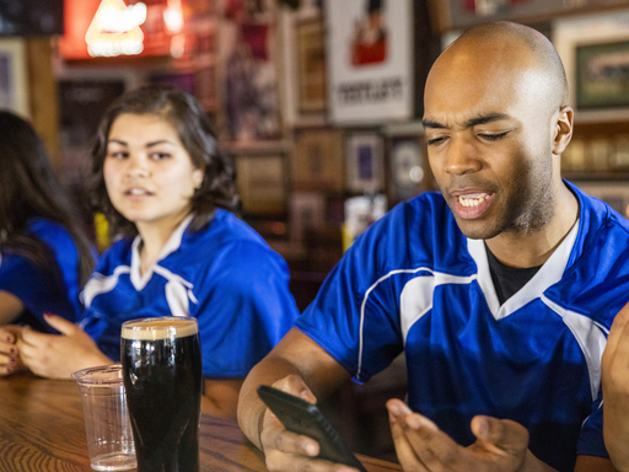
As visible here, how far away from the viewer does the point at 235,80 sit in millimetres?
5254

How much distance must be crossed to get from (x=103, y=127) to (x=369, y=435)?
1257 millimetres

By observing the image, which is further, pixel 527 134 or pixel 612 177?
pixel 612 177

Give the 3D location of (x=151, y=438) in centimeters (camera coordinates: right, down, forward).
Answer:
(-20, 25, 104)

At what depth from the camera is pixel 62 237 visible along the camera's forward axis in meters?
2.46

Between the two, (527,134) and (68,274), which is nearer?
(527,134)

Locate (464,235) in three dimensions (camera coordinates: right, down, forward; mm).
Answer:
(264, -1, 1433)

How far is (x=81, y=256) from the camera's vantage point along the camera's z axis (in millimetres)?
2473

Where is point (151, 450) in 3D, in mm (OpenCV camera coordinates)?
(-205, 270, 1046)

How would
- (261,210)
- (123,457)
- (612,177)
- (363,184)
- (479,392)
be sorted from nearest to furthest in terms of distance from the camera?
(123,457)
(479,392)
(612,177)
(363,184)
(261,210)

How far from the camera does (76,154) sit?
6545 mm

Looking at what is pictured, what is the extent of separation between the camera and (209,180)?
6.77 feet

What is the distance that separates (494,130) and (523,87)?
8 centimetres

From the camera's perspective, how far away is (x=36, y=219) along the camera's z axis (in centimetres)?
247

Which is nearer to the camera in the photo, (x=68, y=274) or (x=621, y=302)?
(x=621, y=302)

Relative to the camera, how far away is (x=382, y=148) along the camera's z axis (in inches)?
167

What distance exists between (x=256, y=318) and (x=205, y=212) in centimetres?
34

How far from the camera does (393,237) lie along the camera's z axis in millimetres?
1589

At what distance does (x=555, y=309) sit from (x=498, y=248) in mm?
153

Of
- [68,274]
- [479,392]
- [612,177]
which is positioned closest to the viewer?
[479,392]

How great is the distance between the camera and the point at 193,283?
1926 millimetres

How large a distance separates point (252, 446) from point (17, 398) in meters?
0.61

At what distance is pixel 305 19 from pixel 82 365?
3.33 meters
